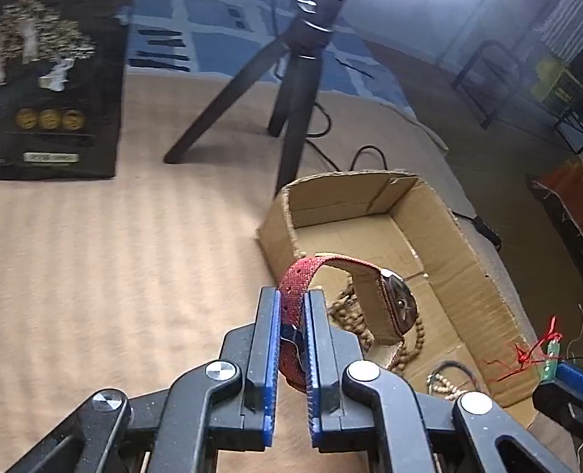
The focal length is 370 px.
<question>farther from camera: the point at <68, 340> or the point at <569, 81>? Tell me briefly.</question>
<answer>The farther one is the point at <569, 81>.</answer>
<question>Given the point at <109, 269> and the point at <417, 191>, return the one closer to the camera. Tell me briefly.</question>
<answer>I'd say the point at <109, 269>.</answer>
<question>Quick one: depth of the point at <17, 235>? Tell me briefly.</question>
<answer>Around 223 mm.</answer>
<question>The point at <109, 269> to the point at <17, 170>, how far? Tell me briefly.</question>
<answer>Approximately 121 mm.</answer>
